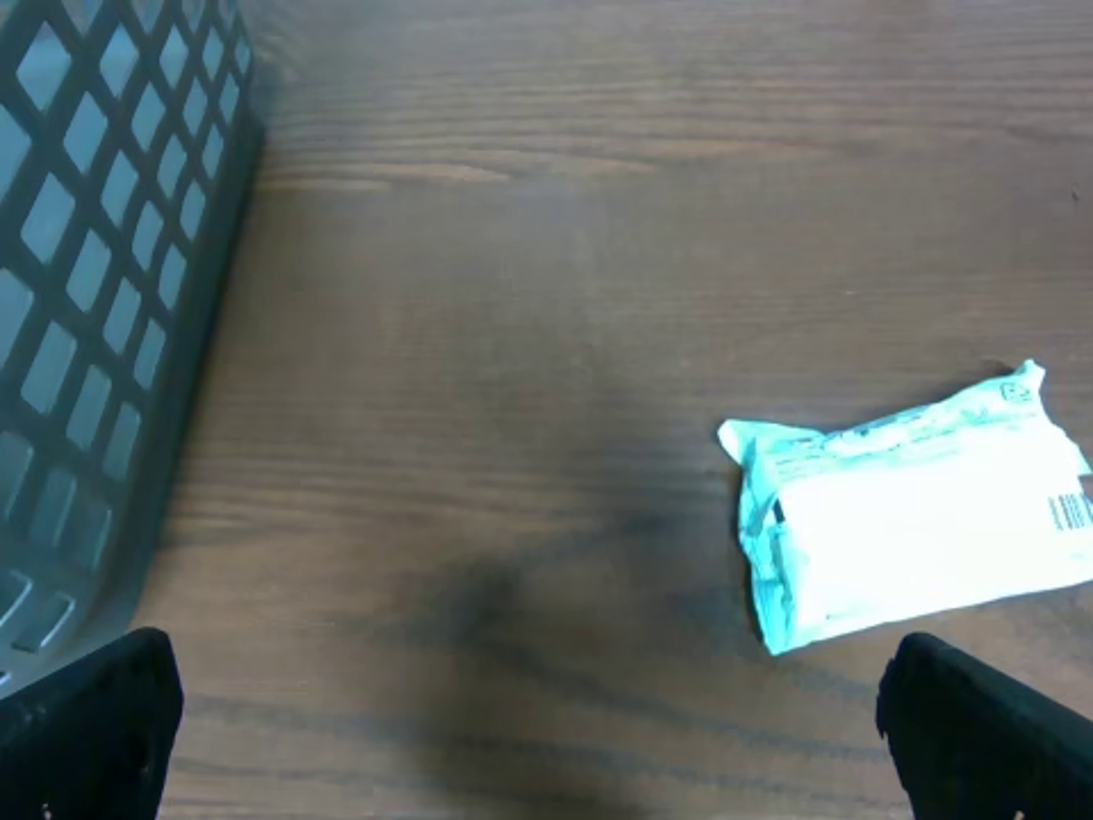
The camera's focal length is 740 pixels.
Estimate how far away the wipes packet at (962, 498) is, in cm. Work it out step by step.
True size ≈ 11.2 cm
Edges: (740, 542), (1084, 475)
Apparent size = √((1084 - 740)² + (542 - 475)²) = 350 px
Depth = focal length × true size / apparent size = 740 × 11.2 / 350 = 23.7 cm
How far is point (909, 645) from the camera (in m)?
0.091
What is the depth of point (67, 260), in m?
0.218
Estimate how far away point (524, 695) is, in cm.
24.7
